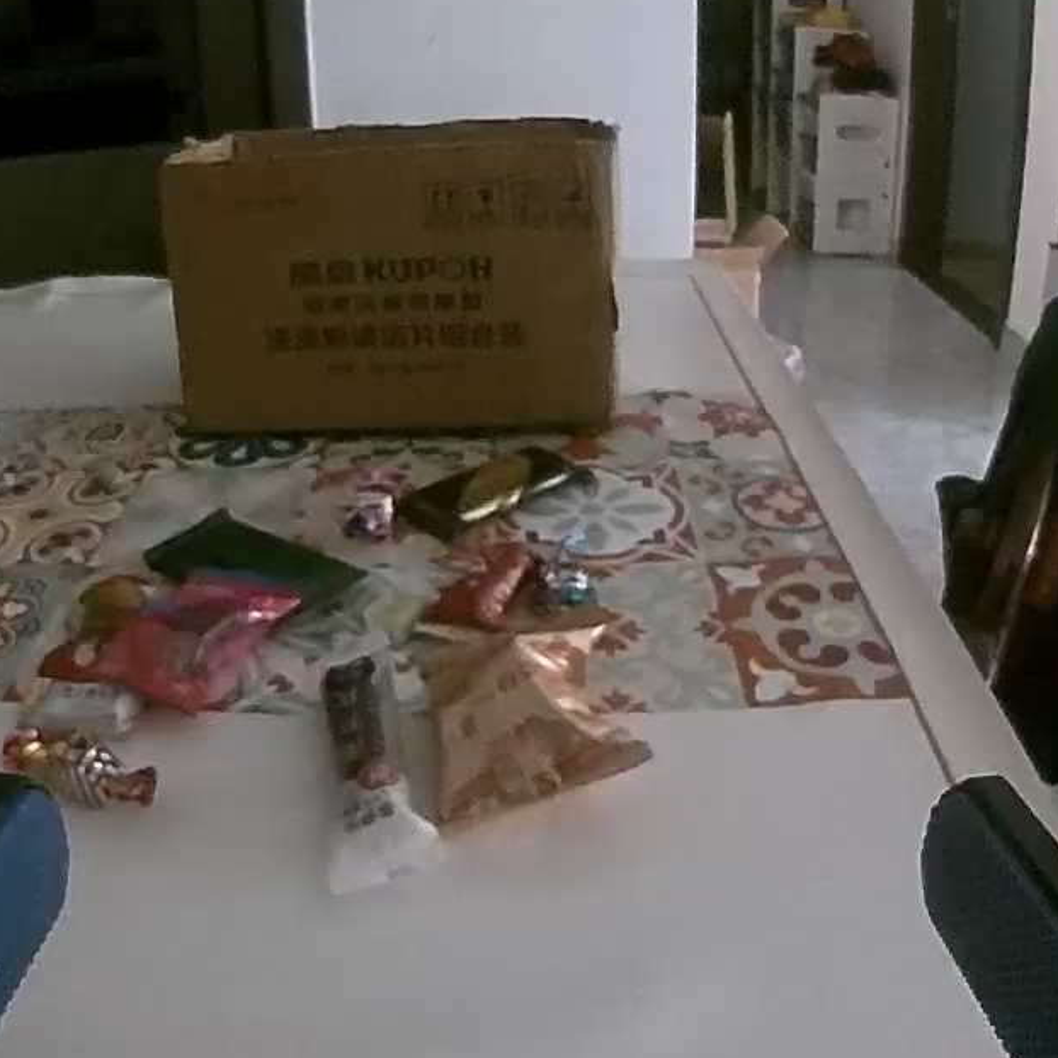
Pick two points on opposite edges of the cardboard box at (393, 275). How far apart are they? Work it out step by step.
Real span ≈ 22.6 cm
Endpoints: (171, 278), (614, 273)
Span in the image = √((614 − 171)² + (278 − 273)²) = 443 px
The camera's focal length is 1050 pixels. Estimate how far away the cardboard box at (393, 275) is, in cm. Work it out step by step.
Distance from the camera = focal length × real span / span in the image = 1050 × 22.6 / 443 = 53.6 cm
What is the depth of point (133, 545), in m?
0.462
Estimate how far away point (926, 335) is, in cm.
284.8
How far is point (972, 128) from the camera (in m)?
3.035
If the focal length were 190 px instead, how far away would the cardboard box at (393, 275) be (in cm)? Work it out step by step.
Distance from the camera = focal length × real span / span in the image = 190 × 22.6 / 443 = 9.7 cm
